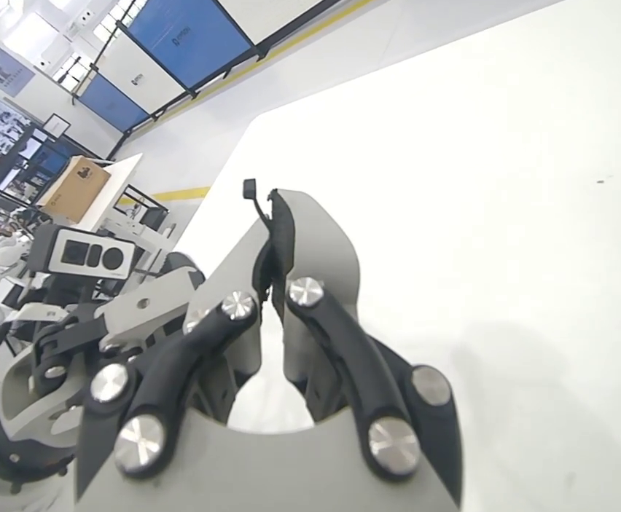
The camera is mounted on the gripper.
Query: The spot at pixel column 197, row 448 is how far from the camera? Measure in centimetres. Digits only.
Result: 6.5
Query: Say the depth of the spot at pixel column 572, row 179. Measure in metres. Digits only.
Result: 0.238
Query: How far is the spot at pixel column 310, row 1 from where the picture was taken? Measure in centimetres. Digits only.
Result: 226.7
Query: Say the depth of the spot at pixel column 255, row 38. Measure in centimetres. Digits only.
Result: 270.1
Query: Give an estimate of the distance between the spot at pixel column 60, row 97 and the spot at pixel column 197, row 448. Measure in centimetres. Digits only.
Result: 560.6
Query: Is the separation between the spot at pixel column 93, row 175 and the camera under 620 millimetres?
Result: no
